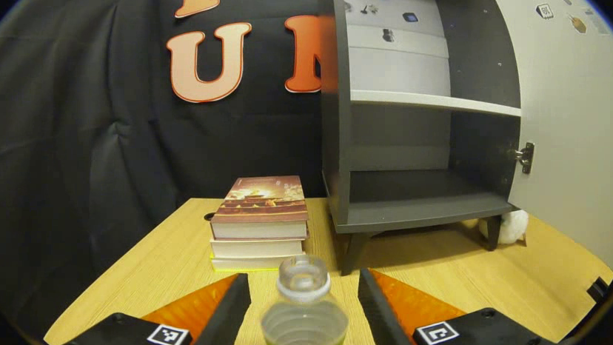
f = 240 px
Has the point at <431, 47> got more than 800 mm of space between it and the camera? No
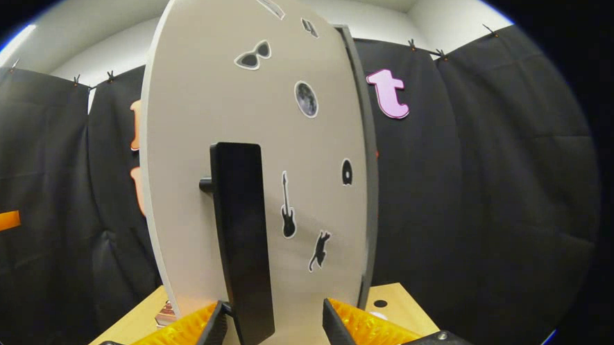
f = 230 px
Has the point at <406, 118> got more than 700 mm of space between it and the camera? No
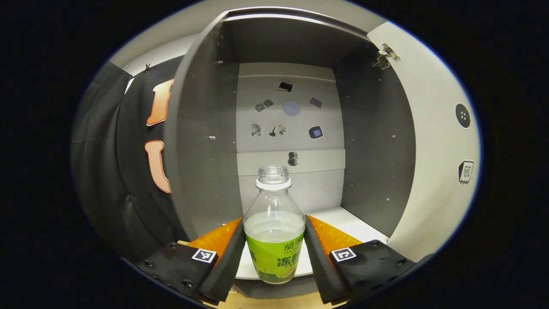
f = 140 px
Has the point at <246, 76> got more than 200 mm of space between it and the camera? Yes
